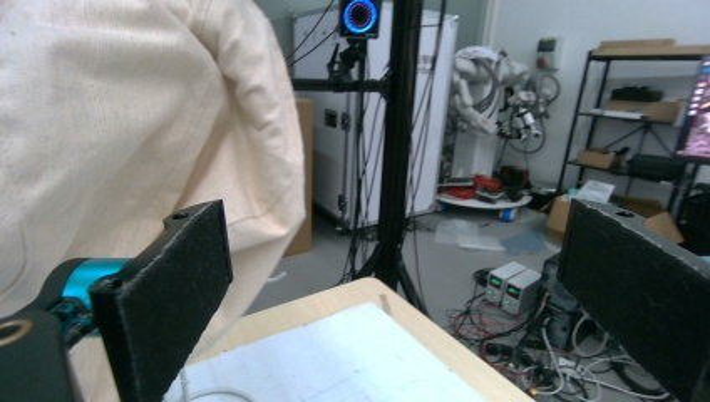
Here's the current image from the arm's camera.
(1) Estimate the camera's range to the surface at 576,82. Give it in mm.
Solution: 2971
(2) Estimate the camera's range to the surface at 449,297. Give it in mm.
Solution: 1882
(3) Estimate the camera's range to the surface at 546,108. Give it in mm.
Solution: 3070
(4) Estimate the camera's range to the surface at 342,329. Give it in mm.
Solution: 590
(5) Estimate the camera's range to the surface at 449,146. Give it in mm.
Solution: 3068
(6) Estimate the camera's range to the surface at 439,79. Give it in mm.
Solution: 2390
